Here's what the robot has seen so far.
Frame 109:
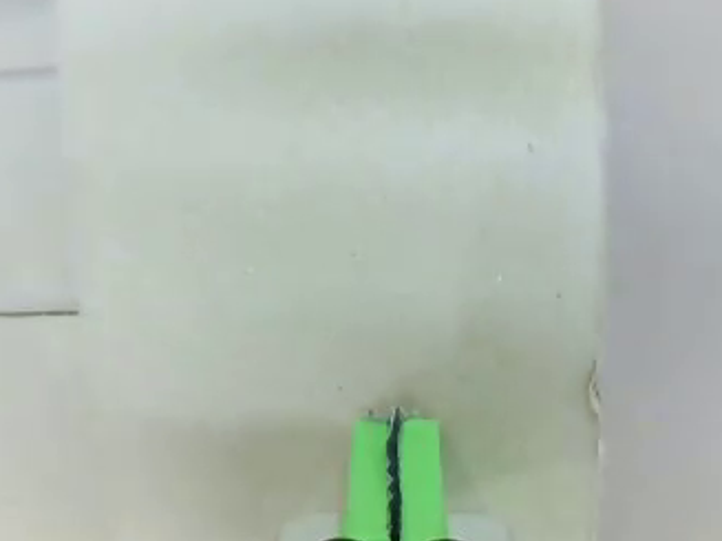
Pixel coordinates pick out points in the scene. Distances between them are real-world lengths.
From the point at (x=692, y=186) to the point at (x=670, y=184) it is 9 mm.
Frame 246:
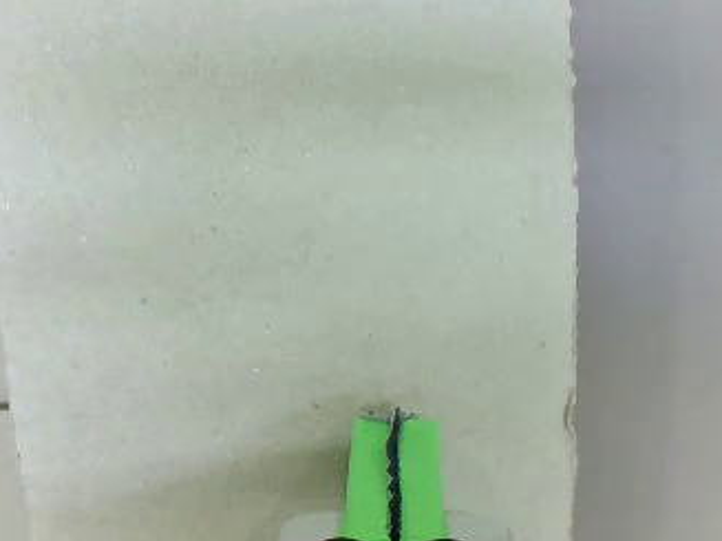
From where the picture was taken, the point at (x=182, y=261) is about 142 mm away.
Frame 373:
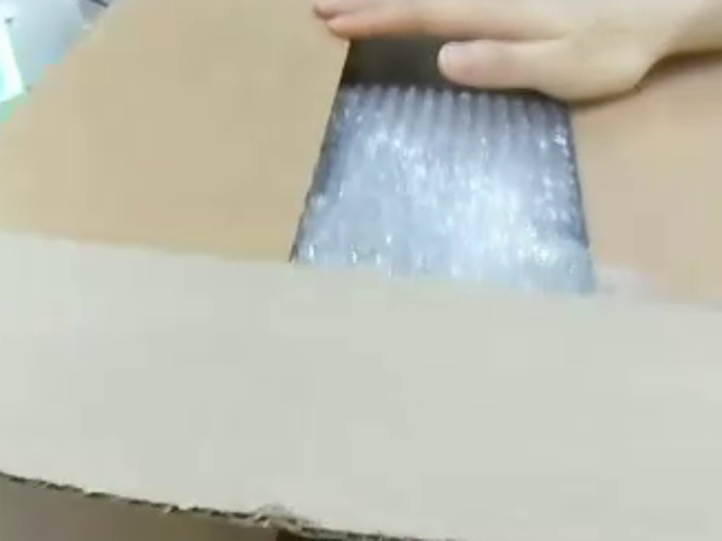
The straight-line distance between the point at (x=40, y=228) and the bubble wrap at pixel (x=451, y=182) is 151 mm.
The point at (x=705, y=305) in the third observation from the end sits 294 mm from the camera.
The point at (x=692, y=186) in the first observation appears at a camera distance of 285 mm.
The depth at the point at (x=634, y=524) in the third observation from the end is 314 mm.
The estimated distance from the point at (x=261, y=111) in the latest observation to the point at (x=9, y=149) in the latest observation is 99 mm.
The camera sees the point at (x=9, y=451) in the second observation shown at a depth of 255 mm.
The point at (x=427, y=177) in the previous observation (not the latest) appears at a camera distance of 144 mm.
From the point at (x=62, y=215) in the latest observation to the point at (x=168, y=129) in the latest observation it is 63 mm.
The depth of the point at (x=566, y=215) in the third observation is 289 mm.
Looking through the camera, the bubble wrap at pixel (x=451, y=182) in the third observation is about 303 mm away.
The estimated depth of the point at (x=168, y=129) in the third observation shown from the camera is 294 mm.
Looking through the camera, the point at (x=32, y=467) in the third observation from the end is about 307 mm away.
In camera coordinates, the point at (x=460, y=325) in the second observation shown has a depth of 147 mm.
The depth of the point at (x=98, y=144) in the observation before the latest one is 140 mm.
